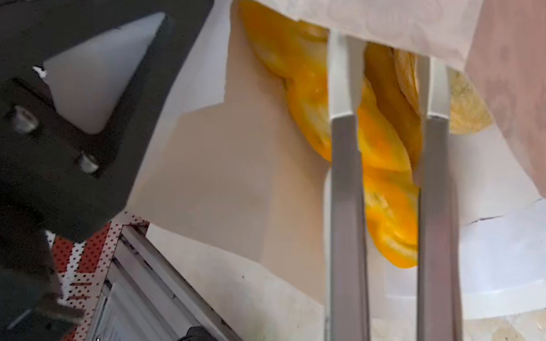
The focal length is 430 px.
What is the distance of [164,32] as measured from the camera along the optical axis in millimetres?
158

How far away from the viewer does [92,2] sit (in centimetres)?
14.2

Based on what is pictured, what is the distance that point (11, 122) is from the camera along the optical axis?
0.462 feet

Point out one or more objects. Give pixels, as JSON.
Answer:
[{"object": "yellow bread", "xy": [383, 161]}]

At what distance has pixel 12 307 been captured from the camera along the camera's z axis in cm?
13.6

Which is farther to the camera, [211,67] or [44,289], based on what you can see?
[211,67]

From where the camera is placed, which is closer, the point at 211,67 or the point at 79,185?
the point at 79,185

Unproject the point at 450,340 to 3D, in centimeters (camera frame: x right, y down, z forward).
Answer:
(3.3, 3.0, 7.6)

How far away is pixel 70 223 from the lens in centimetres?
16.3

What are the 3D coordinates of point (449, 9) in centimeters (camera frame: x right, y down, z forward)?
(4.1, -3.6, 9.5)

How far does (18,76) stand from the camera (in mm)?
151

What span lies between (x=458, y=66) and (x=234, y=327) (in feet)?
1.279

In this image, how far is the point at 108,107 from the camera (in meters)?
0.165

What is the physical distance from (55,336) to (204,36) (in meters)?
0.101

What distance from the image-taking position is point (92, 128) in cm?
16.5

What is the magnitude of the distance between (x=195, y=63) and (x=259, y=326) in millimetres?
291
